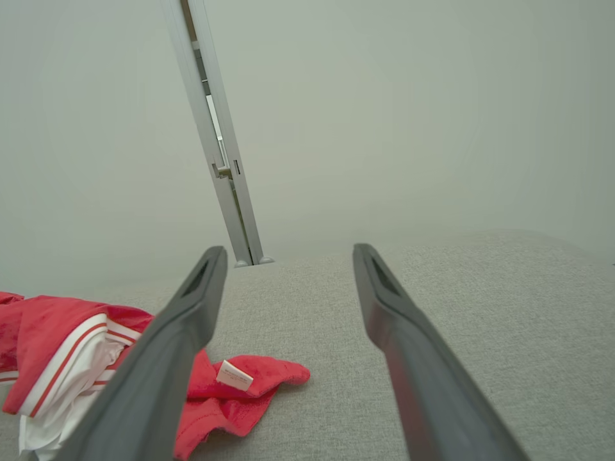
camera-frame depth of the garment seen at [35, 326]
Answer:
Around 0.255 meters
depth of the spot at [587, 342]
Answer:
Around 0.289 meters
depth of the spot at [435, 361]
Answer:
Around 0.072 meters
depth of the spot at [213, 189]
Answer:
Around 0.767 meters
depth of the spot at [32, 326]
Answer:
Around 0.255 meters
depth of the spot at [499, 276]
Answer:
Around 0.398 meters
